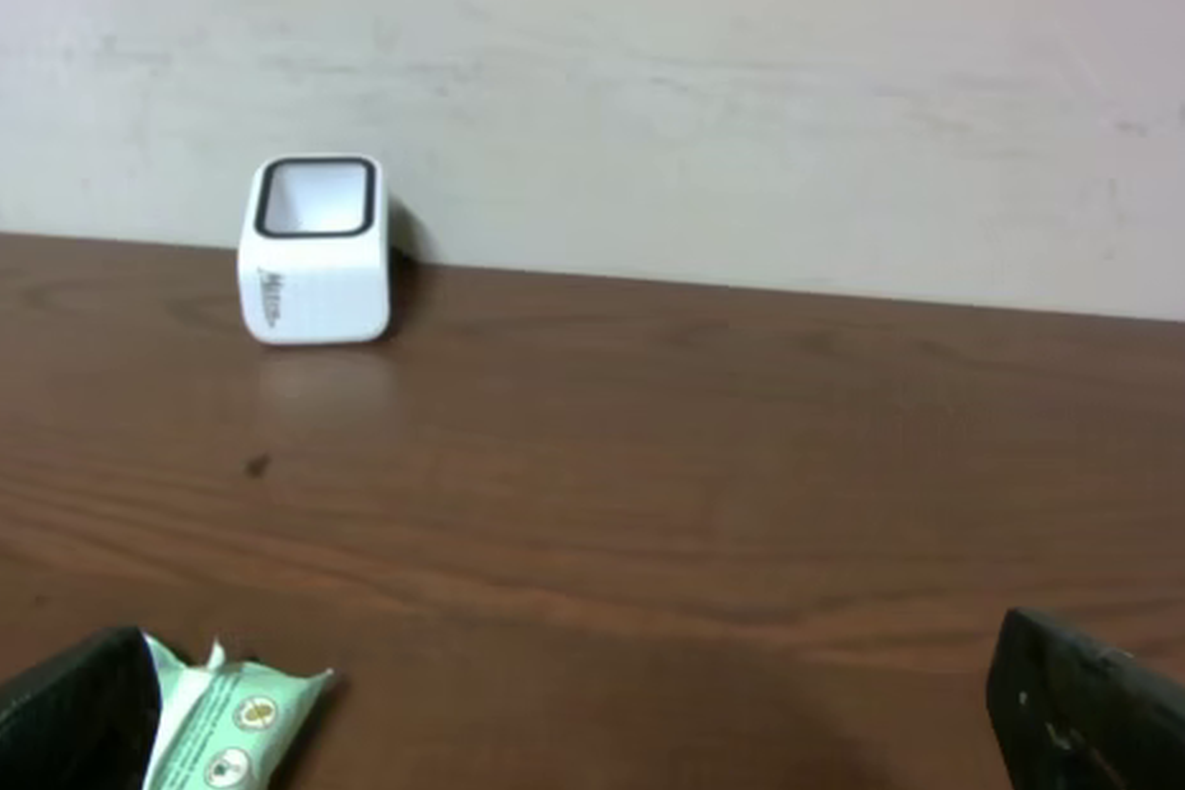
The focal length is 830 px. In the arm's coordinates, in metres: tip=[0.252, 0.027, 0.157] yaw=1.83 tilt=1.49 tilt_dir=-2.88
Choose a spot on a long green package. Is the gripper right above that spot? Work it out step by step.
Long green package: at (235, 702)
Where the gripper would land: below the picture
Offset right in the picture ~ -0.100 m
Offset up in the picture ~ 0.108 m
Picture right, in the arm's axes = (cos(yaw), sin(yaw)) = (cos(1.83), sin(1.83)) = (-0.256, 0.967)
Picture up, in the arm's axes = (-sin(yaw), cos(yaw)) = (-0.967, -0.256)
Move = offset right * picture right + offset up * picture up = -0.100 * (-0.256, 0.967) + 0.108 * (-0.967, -0.256) = (-0.079, -0.124) m
Target = tip + move = (0.252, 0.027) + (-0.079, -0.124) = (0.173, -0.097) m
Length of the move = sqrt((-0.079)**2 + (-0.124)**2) = 0.147 m
Lined up (within 0.02 m)? 0.147 >= 0.02, so no
